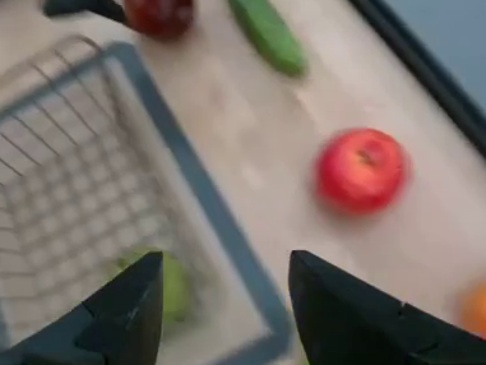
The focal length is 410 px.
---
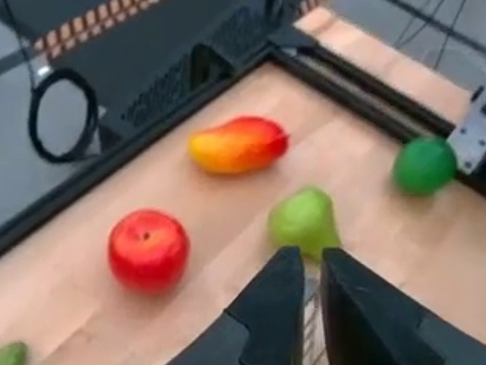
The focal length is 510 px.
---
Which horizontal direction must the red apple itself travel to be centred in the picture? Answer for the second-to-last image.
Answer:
left
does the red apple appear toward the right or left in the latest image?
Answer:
left
